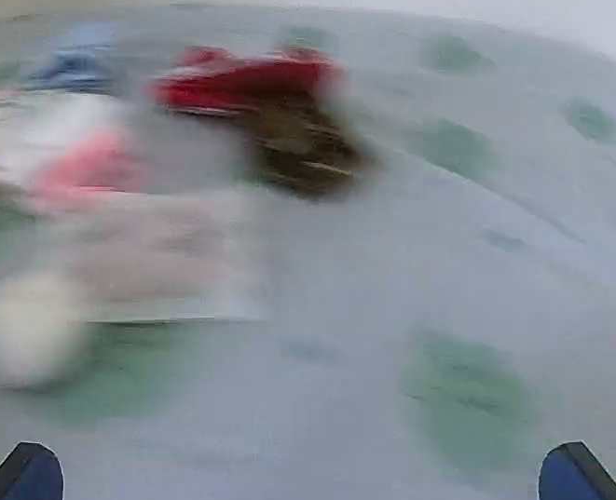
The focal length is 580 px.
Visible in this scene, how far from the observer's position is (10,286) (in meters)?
0.188

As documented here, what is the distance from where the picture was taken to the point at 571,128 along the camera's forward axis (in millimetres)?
347

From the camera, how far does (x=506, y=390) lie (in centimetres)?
19.2

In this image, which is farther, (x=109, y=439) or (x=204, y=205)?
(x=204, y=205)

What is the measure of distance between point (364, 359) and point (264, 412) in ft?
0.138

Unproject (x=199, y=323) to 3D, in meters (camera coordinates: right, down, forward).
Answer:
(-0.041, 0.028, 0.216)

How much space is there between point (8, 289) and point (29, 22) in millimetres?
484

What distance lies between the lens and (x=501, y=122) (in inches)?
13.79

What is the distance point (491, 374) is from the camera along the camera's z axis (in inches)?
7.77

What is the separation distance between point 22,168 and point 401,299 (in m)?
0.199

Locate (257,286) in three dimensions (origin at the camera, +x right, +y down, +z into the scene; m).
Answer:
(-0.020, 0.015, 0.232)

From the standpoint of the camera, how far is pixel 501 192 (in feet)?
0.945

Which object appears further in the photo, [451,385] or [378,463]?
[451,385]

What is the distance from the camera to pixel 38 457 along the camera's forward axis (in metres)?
0.098

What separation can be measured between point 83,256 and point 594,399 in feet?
0.724

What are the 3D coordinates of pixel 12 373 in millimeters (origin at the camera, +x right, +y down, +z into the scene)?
(-106, 43, 184)

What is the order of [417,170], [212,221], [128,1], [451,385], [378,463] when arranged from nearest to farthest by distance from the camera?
[378,463]
[451,385]
[212,221]
[417,170]
[128,1]

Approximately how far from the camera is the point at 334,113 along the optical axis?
0.299 meters

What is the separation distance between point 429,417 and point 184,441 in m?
0.081

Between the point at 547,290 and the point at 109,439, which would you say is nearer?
the point at 109,439

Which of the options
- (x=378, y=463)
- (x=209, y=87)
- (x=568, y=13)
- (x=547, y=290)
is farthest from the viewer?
(x=568, y=13)

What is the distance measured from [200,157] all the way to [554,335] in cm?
20.3

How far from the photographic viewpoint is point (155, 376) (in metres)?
0.196
